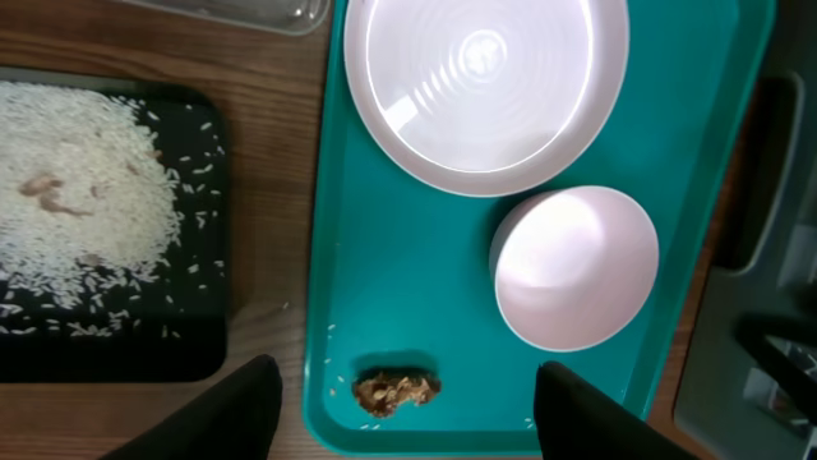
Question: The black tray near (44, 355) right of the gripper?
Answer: no

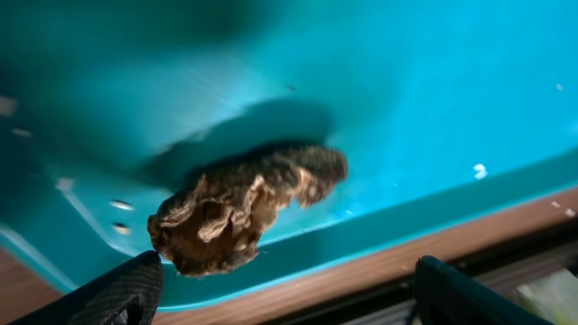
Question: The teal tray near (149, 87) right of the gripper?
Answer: no

